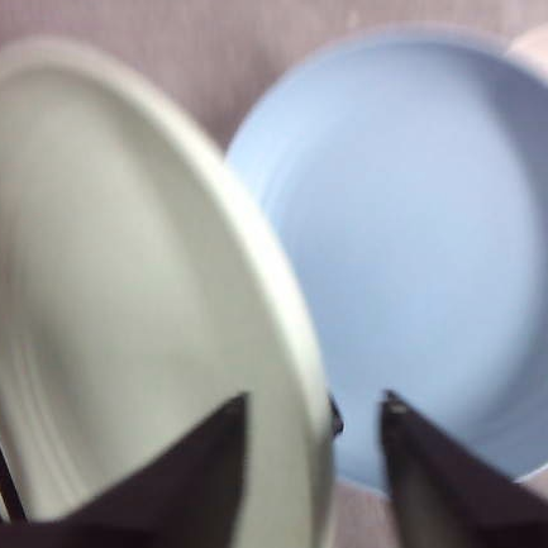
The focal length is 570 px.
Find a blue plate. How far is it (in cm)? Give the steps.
Pixel: (449, 210)
Edge pixels: (378, 35), (533, 471)
Size in pixels = sqrt((533 - 378)^2 + (471 - 35)^2) = 463 px
True size ≈ 18.4 cm
Depth = focal length * true size / size in pixels = 570 * 18.4 / 463 = 22.7 cm
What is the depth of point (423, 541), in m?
0.099
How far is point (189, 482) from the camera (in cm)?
9.0
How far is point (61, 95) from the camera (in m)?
0.166
